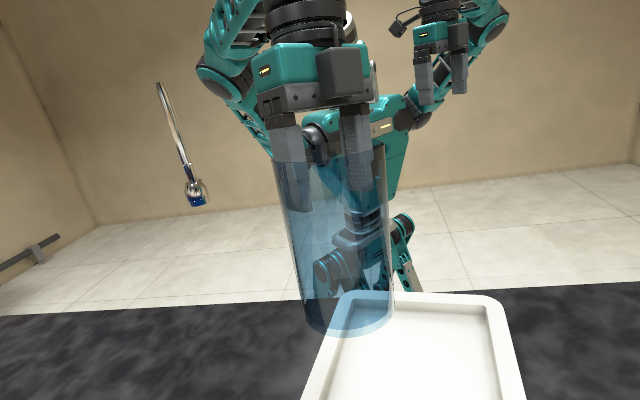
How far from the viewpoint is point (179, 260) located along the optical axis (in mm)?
3033

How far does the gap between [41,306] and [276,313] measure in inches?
122.38

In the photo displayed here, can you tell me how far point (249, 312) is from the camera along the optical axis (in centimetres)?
65.6

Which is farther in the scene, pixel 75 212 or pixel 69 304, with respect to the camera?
pixel 75 212

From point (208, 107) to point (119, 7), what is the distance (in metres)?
1.24

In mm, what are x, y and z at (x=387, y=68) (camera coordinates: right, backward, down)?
(633, -3130, -1234)

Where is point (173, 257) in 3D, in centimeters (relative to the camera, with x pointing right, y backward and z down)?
(-136.8, -311.4, 53.7)

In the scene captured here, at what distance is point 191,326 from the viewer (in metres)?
0.65

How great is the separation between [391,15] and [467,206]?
182.1 cm

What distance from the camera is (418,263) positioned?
90.51 inches

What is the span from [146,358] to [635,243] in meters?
2.70

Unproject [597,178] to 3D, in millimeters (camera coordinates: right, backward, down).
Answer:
(2470, -2969, -191)

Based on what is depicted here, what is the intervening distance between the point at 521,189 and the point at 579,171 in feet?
2.16

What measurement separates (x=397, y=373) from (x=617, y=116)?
3.74 m

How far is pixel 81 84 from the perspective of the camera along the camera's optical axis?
12.017 ft

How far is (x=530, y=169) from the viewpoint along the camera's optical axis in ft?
10.78

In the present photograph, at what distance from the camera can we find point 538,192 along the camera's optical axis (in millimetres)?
2935

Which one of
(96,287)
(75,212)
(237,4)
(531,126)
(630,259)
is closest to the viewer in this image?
(237,4)

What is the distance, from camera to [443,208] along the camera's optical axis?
3.00m

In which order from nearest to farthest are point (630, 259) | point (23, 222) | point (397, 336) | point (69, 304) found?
point (397, 336) < point (630, 259) < point (69, 304) < point (23, 222)

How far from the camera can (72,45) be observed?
138.10 inches

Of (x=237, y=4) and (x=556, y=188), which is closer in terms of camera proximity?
(x=237, y=4)

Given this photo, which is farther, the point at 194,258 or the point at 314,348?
the point at 194,258
